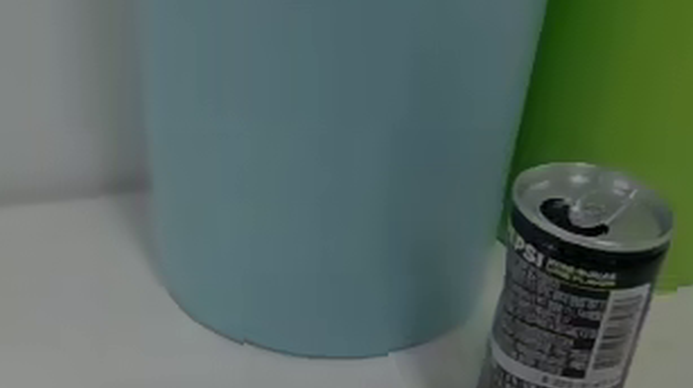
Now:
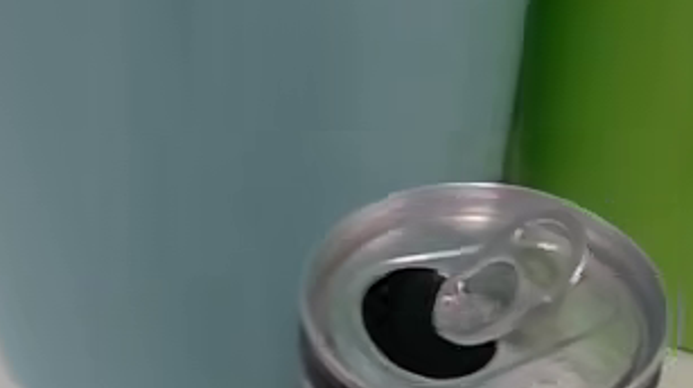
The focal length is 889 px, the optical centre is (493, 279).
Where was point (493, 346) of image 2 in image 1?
[604, 225]
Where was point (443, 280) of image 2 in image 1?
[569, 204]
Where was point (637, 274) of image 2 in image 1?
[650, 196]
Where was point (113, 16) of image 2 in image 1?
[375, 90]
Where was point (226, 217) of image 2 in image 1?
[402, 199]
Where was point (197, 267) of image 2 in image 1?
[379, 230]
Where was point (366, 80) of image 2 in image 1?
[480, 120]
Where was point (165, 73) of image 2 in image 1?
[392, 118]
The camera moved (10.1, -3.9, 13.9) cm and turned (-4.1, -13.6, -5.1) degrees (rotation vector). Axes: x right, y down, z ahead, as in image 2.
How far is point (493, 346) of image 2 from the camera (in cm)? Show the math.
Match in image 1: (604, 225)
Lens distortion: small
With the camera's turn undone = (604, 225) rotated by (4.1, 13.6, 5.1) degrees = (838, 176)
Disparity in x = 838 − 493 = 345 px
Pixels from centre = 838 − 493 = 345 px
Depth = (focal length × move right − pixels from centre × move ahead) ÷ disparity = (889 × 10.1 − 345 × 13.9) ÷ 345 = (8978.9 − 4795.5) ÷ 345 = 4183.4 ÷ 345 = 12.1 cm
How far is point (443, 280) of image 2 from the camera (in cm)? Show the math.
Match in image 1: (569, 204)
Lens distortion: small
With the camera's turn undone = (569, 204) rotated by (4.1, 13.6, 5.1) degrees = (802, 151)
Disparity in x = 802 − 443 = 359 px
Pixels from centre = 802 − 493 = 309 px
Depth = (focal length × move right − pixels from centre × move ahead) ÷ disparity = (889 × 10.1 − 309 × 13.9) ÷ 359 = (8978.9 − 4295.1) ÷ 359 = 4683.8 ÷ 359 = 13.0 cm
